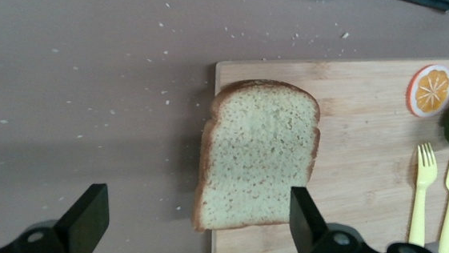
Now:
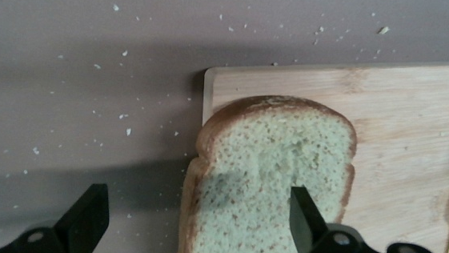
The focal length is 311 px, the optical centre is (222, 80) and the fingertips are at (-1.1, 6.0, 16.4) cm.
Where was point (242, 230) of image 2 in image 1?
[240, 168]
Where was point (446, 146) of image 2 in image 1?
[402, 122]
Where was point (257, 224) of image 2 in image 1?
[250, 164]
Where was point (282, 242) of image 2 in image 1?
[268, 179]
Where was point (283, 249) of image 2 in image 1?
[270, 185]
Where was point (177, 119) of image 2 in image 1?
[198, 95]
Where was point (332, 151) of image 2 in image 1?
[301, 117]
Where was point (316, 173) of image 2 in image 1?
[290, 132]
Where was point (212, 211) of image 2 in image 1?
[220, 152]
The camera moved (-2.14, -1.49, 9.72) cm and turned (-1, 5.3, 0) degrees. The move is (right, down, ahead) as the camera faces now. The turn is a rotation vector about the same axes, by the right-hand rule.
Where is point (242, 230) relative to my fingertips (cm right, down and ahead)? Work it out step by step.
In image 1: (240, 168)
Lens distortion: small
Corrected for the turn = (240, 168) rotated by (1, -5.3, 0) degrees = (211, 162)
Disparity in y = 162 - 230 = -68 px
Pixels from centre = 162 - 80 = 82 px
Depth = (focal length * move down - pixels from centre * move ahead) / disparity = (311 * (-1.49) - 82 * 9.72) / (-68) = (-463.39 - 797.04) / (-68) = -1260.43 / (-68) = 18.5 cm
Right of the camera = (x - centre x) * depth / focal length = (242 - 222) * 18.5 / 311 = 1.2 cm
Down from the camera = (y - centre y) * depth / focal length = (230 - 80) * 18.5 / 311 = 8.9 cm
Offset = (right, down, depth) - fingertips = (1.2, 8.9, 18.5) - (-1.1, 6.0, 16.4) = (2.3, 2.9, 2.1) cm
Between the fingers? no
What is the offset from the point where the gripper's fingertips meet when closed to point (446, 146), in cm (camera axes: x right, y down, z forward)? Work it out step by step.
In image 1: (402, 122)
Lens distortion: small
Corrected for the turn = (402, 122) rotated by (1, -5.3, 0) degrees = (365, 115)
Disparity in x = 365 - 446 = -81 px
Pixels from centre = 365 - 222 = 143 px
Depth = (focal length * move right - pixels from centre * move ahead) / disparity = (311 * (-2.14) - 143 * 9.72) / (-81) = (-665.54 - 1389.96) / (-81) = -2055.5 / (-81) = 25.4 cm
Right of the camera ≈ 18.6 cm
Down from the camera ≈ 5.4 cm
Offset = (right, down, depth) - fingertips = (18.6, 5.4, 25.4) - (-1.1, 6.0, 16.4) = (19.7, -0.6, 9.0) cm
Between the fingers? no
